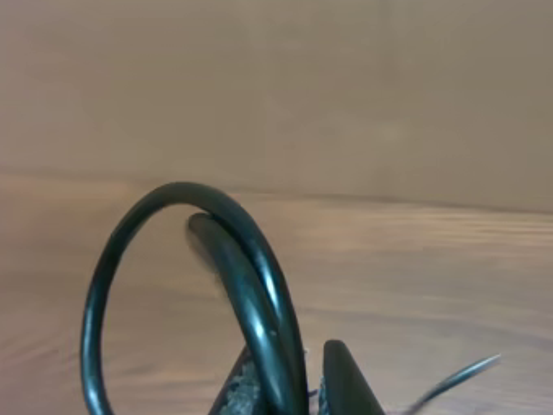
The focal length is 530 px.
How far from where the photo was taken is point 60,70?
65.2 cm

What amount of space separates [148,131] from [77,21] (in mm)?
156

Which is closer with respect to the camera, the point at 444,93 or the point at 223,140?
the point at 444,93

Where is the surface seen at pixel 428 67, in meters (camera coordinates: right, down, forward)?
(0.152, -0.139, 0.507)

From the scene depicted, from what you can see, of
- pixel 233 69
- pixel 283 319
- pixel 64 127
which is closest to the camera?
pixel 283 319

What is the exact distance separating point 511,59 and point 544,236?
216 millimetres

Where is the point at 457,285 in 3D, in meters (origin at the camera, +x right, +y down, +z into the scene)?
(0.195, 0.083, 0.559)

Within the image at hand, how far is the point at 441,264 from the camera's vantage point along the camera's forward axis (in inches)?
22.84

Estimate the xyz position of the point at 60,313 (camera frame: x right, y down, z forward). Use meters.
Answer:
(-0.248, 0.122, 0.641)

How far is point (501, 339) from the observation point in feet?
1.671

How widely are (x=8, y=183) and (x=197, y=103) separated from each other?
38.1 centimetres

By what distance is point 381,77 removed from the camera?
0.532 meters

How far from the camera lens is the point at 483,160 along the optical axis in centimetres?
57.3

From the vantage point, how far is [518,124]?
52.7 cm

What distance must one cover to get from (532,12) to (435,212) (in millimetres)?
264

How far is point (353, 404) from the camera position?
69 millimetres

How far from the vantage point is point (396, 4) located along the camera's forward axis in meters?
0.470

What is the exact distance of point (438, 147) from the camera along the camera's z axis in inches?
22.74

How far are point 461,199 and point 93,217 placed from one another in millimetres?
486

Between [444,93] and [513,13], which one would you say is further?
[444,93]

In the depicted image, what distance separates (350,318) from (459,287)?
0.121m

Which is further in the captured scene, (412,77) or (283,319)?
(412,77)

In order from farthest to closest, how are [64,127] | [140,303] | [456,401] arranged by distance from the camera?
[64,127] → [140,303] → [456,401]
